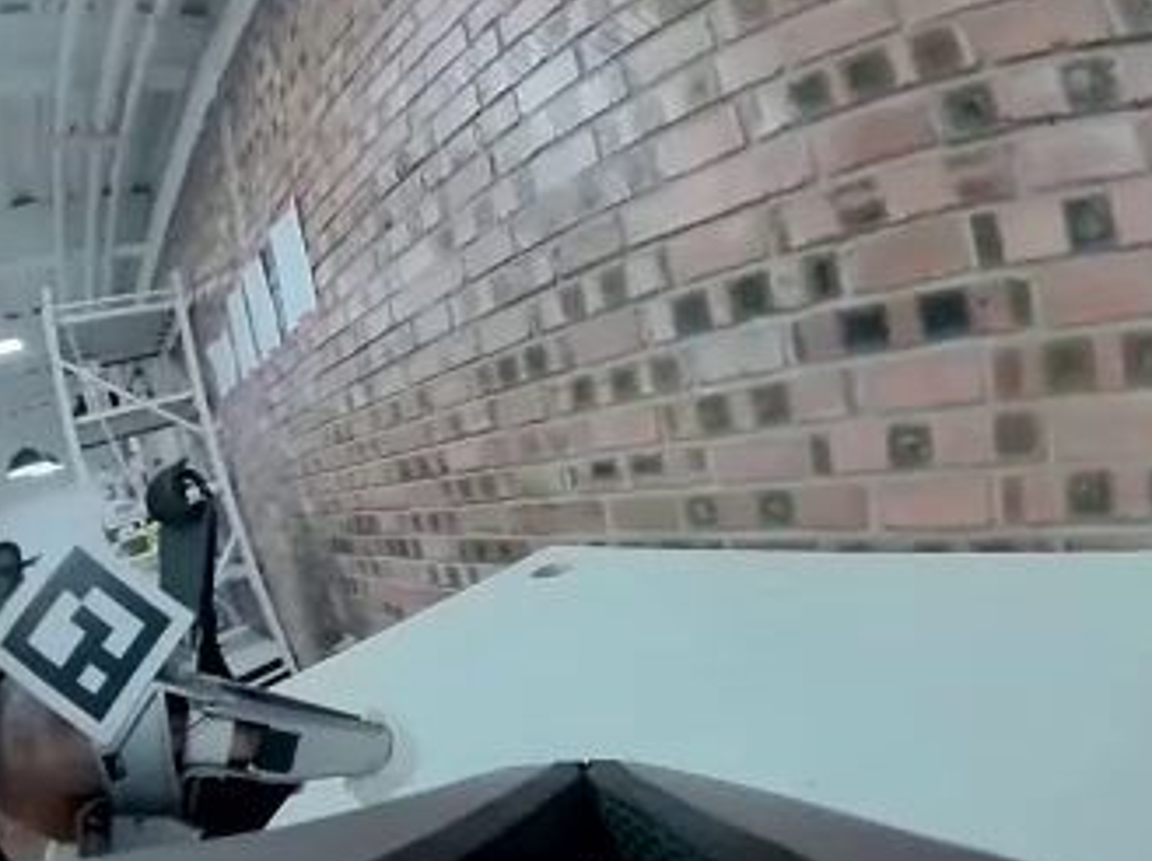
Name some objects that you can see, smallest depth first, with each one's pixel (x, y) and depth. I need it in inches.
1. white paper sheet: [288, 250]; 46.7 in
2. white paper sheet: [264, 316]; 54.9 in
3. white metal shelf: [127, 372]; 91.3 in

